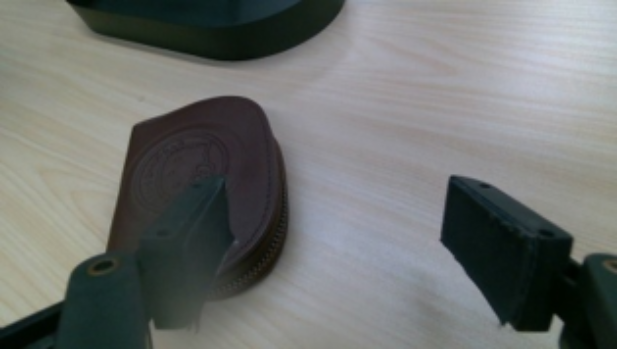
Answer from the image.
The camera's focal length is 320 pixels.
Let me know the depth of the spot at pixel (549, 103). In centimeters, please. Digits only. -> 17.1
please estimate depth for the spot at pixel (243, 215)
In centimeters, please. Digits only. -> 13.7
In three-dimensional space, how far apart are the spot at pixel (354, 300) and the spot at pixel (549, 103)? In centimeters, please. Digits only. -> 14.9
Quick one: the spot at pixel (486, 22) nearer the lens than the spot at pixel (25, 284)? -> nope
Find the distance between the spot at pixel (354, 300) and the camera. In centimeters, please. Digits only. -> 13.7
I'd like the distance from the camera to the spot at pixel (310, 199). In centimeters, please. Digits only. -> 16.7
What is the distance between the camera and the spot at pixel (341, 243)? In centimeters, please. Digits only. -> 15.2
